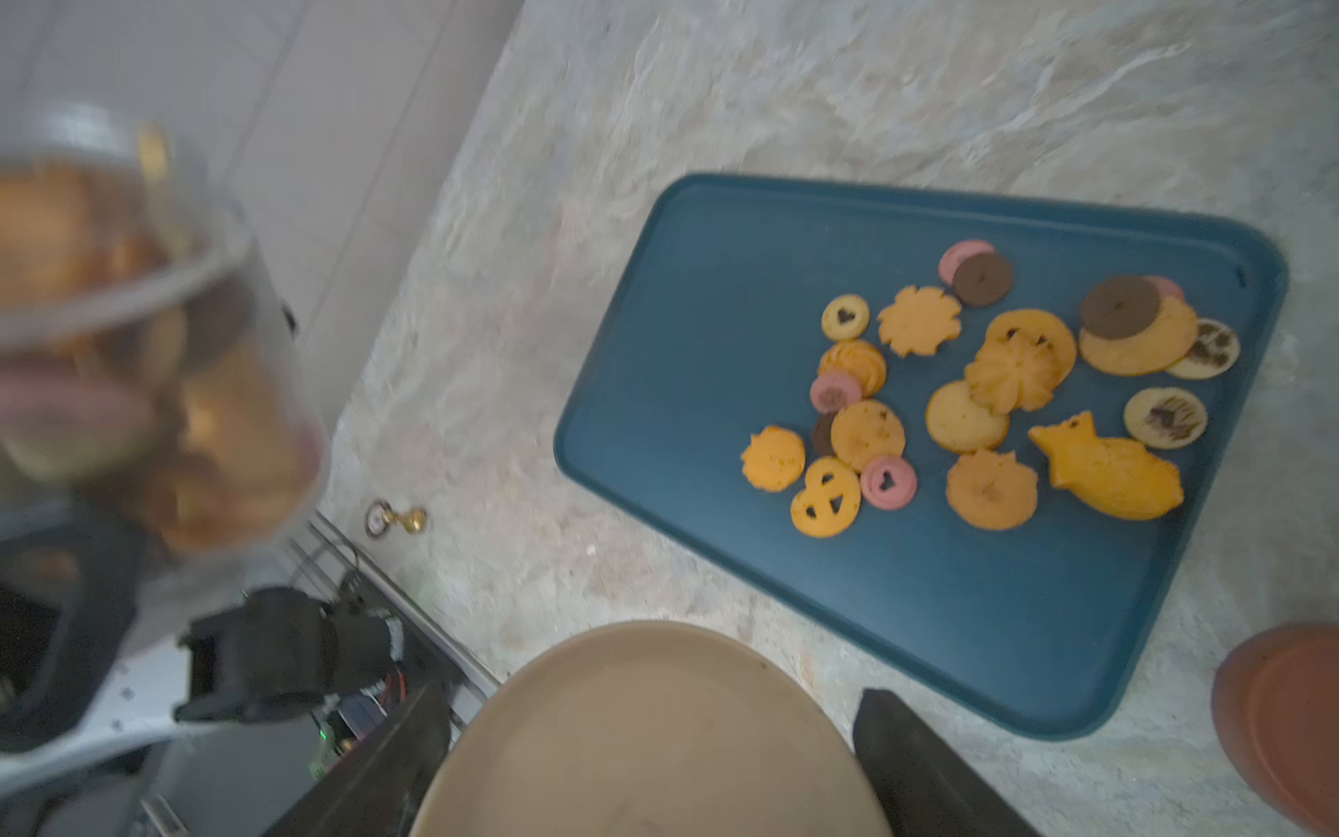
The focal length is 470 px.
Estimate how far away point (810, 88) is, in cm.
38.7
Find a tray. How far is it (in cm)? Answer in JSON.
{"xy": [697, 348], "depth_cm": 38.0}
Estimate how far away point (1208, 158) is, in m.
0.260
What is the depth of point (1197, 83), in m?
0.270
